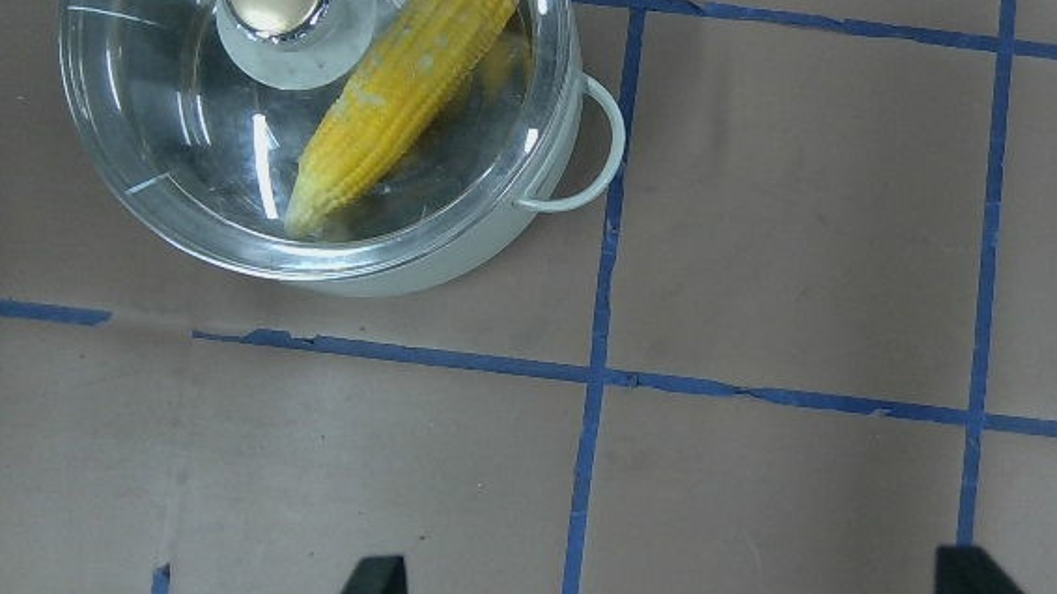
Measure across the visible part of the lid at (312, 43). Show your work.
Actual size ~ 24.0 cm
Endpoints: (62, 43), (574, 43)
Size in pixels = 574 - 62 = 512 px
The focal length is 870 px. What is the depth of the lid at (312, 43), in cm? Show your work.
Depth = focal length * actual size / size in pixels = 870 * 24.0 / 512 = 40.8 cm
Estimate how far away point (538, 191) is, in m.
0.43
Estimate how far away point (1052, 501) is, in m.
0.54
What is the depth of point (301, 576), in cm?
52.5
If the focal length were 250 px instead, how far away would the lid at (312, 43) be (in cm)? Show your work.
Depth = focal length * actual size / size in pixels = 250 * 24.0 / 512 = 11.7 cm
